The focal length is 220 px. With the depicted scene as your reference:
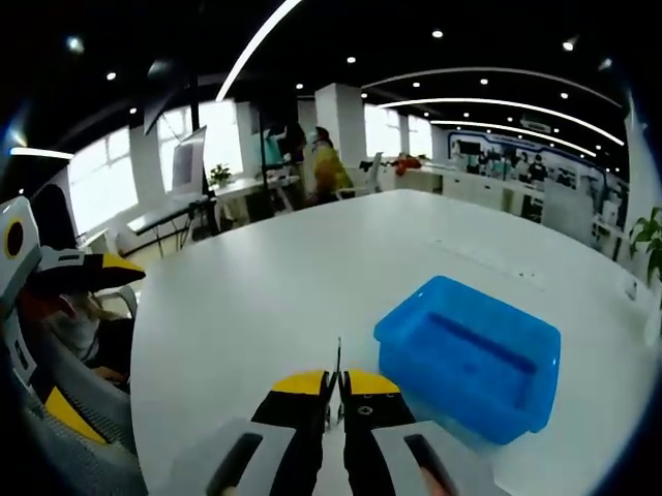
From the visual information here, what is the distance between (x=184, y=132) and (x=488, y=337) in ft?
15.895

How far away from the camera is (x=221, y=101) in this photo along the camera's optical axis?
9.969 feet

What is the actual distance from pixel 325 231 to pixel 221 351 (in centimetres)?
38.2

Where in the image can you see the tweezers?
(338,358)

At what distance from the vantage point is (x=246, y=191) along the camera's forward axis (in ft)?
5.942

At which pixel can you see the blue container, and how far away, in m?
(471, 351), 0.184 m

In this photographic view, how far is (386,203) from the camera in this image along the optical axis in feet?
2.564

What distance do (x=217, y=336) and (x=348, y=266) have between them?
23.5cm

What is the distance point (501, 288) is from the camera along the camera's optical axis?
0.896 feet

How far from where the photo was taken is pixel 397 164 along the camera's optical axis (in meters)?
2.776

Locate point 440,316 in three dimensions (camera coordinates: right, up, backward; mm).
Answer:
(124, -61, -228)

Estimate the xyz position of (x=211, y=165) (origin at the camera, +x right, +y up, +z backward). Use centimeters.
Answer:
(-241.7, 195.9, -353.0)

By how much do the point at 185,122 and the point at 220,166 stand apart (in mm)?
1939

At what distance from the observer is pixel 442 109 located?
418.9 cm

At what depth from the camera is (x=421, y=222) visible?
563 millimetres

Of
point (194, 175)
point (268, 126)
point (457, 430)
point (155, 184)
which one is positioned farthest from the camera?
point (155, 184)

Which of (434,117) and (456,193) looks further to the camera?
(434,117)

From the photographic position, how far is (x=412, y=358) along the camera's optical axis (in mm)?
145

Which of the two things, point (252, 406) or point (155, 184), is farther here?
point (155, 184)
